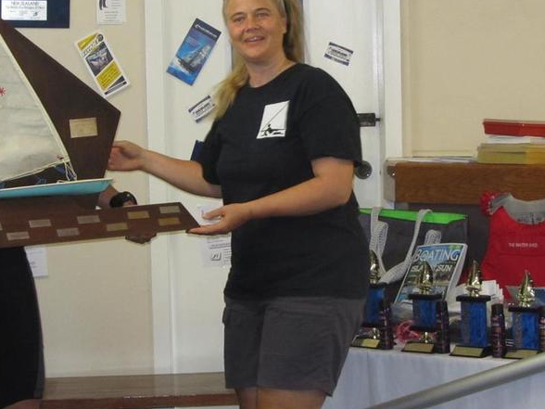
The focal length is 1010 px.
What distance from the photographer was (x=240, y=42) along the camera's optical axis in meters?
2.23

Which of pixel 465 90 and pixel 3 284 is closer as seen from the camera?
pixel 3 284

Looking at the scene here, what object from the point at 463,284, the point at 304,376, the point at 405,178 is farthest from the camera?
the point at 405,178

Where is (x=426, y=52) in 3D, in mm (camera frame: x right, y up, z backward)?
(584, 576, -3822)

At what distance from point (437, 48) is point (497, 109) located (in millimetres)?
328

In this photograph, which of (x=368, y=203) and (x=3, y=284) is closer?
(x=3, y=284)

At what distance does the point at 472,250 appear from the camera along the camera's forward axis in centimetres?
302

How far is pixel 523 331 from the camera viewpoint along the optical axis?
2.30 meters

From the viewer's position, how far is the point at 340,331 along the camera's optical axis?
2121 mm

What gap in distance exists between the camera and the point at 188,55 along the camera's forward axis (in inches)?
144

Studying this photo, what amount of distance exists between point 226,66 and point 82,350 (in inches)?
45.7

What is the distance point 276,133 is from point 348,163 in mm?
169

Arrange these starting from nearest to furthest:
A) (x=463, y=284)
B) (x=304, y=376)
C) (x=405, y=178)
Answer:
(x=304, y=376) < (x=463, y=284) < (x=405, y=178)

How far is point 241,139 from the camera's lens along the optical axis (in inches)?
87.0

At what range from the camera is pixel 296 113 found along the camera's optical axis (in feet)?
6.98

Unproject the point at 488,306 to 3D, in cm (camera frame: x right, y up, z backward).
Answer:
(52, -24, -244)

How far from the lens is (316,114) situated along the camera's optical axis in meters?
2.10

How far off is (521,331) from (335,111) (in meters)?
0.67

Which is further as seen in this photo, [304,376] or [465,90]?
[465,90]

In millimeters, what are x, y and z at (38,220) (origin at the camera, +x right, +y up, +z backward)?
(-489, -33, -2086)

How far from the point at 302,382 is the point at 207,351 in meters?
1.63

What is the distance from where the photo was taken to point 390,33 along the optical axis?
12.2 ft

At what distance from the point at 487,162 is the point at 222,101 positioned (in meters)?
1.24
